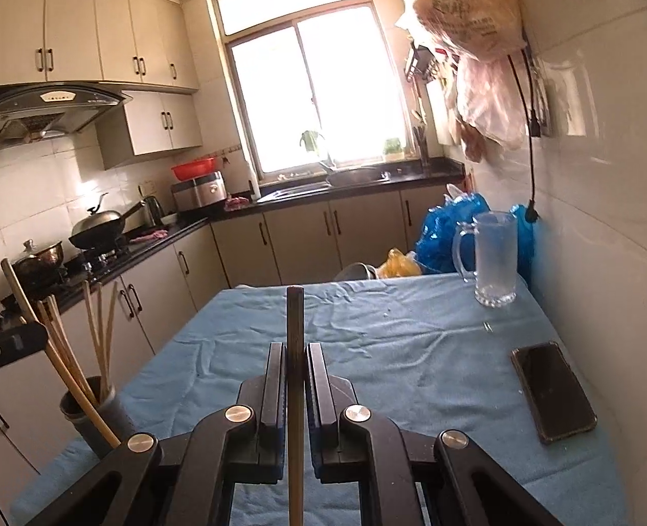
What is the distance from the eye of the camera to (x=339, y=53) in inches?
71.80

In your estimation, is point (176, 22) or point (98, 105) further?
point (176, 22)

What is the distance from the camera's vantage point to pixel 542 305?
2.113ft

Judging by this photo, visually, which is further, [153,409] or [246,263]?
[246,263]

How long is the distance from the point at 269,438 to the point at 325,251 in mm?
1637

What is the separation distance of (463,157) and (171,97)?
1894 millimetres

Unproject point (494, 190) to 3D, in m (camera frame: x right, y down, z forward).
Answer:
(0.603, -0.253, 0.959)

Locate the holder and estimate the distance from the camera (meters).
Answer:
(104,408), 0.266 meters

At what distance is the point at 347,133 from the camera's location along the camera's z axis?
204.8cm

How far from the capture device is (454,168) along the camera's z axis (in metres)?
1.498

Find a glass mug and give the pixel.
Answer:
(493, 260)

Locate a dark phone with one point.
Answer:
[552,393]

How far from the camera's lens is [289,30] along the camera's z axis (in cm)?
181.9

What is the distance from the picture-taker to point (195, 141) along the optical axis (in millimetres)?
2082

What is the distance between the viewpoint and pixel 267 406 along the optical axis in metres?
0.080

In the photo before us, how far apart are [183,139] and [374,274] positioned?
1.742 m

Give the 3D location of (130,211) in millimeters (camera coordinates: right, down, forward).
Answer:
(-879, -246, 1234)

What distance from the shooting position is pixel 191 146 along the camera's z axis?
6.630 feet

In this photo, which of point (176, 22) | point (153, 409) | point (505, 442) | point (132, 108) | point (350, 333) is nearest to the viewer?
point (505, 442)

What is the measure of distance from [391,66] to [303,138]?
787 mm
